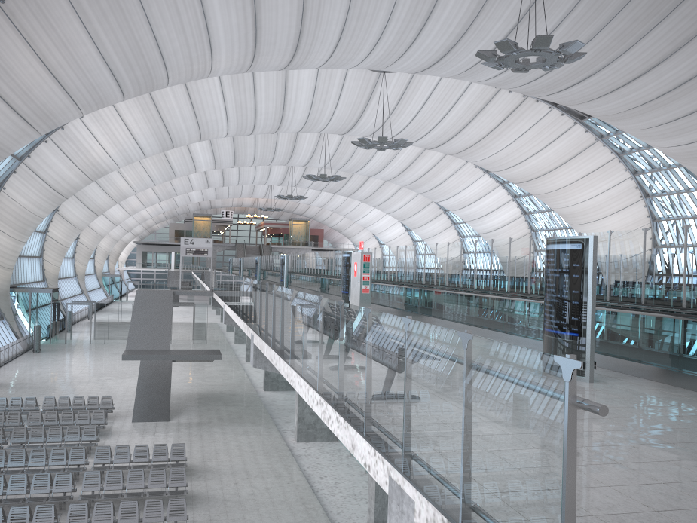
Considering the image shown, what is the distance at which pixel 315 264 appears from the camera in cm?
3970

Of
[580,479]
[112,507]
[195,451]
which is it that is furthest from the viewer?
[195,451]

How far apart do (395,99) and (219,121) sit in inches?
487

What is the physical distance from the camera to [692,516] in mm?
3887

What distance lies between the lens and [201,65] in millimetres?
30512

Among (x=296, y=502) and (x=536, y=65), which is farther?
(x=536, y=65)

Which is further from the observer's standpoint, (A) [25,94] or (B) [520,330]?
(A) [25,94]

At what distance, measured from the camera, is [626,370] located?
9383 millimetres

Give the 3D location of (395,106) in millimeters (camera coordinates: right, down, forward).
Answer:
(3371, -10999, 47567)

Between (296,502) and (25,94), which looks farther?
(25,94)

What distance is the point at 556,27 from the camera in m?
30.4

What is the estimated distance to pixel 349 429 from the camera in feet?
19.7

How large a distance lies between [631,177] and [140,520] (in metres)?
45.9

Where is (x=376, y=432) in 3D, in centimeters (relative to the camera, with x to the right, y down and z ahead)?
(21, 132, 513)

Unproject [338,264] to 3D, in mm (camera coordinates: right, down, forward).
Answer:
(-498, 174, 33902)

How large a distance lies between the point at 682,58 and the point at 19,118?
30.0 m

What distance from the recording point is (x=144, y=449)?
65.0ft

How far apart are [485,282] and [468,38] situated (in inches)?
701

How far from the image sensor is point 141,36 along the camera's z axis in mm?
26624

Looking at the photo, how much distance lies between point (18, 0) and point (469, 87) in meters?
30.2

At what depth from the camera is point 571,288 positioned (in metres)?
8.77

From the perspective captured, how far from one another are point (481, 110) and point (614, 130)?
9.35 meters

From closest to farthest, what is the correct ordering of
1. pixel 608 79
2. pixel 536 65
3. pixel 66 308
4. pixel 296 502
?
pixel 296 502
pixel 536 65
pixel 608 79
pixel 66 308
